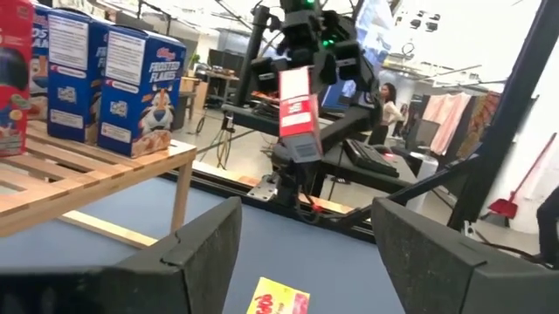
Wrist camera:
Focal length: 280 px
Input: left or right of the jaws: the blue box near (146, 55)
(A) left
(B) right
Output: A
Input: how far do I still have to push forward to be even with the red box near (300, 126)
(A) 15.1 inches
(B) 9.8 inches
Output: B
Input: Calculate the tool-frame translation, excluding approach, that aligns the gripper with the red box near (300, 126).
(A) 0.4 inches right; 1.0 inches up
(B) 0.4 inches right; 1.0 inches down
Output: B
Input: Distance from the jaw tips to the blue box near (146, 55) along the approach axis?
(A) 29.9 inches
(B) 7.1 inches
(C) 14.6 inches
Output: B
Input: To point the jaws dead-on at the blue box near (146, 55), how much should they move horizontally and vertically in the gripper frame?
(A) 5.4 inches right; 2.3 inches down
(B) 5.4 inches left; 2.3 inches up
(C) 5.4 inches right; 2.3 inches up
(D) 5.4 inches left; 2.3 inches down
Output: B
